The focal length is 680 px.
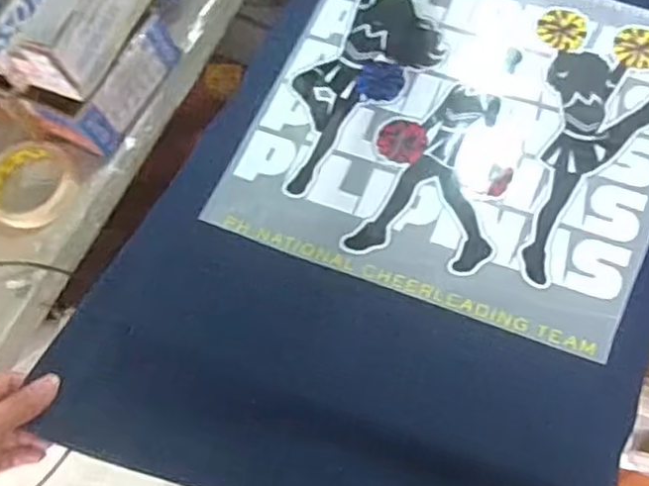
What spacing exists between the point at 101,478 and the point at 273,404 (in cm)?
53.7

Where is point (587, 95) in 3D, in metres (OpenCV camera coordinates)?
(0.240, -0.134, 0.587)

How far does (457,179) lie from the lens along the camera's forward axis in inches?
22.65

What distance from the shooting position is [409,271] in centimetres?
55.2

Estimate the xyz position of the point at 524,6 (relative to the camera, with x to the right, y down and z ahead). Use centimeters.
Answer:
(19.6, -22.8, 63.7)

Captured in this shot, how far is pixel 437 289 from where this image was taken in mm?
542

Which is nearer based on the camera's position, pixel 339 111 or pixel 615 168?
pixel 615 168

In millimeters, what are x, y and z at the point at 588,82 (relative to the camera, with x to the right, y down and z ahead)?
(243, -147, 594)

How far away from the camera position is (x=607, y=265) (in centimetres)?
52.2

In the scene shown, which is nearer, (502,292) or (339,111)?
(502,292)

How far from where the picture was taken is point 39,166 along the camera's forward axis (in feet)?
2.721

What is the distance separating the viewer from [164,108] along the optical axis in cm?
85.1

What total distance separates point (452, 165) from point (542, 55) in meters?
0.145

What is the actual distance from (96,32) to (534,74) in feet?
1.408

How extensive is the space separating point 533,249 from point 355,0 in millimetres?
311

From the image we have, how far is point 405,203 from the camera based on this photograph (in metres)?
0.577

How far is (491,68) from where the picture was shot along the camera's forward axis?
0.617 m

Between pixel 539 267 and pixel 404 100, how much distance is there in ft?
0.657

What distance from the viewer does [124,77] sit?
2.549ft

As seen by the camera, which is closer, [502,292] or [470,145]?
[502,292]

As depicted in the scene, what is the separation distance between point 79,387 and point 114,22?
380 millimetres
